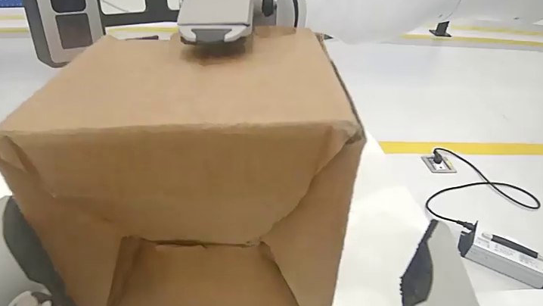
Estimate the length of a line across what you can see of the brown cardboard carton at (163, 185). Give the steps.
Real size ~ 7.7 cm
Opposite edges: (8, 183), (352, 188)
Size in pixels = sqrt((352 - 8)**2 + (188 - 183)**2) = 344 px
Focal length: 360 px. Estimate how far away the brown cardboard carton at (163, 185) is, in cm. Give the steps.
Depth = focal length * real size / size in pixels = 360 * 7.7 / 344 = 8.1 cm
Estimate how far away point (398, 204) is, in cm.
50.0
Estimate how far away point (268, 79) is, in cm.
8.3
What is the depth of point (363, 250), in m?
0.430
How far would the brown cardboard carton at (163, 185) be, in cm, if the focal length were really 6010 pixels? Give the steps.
Depth = focal length * real size / size in pixels = 6010 * 7.7 / 344 = 134.5 cm
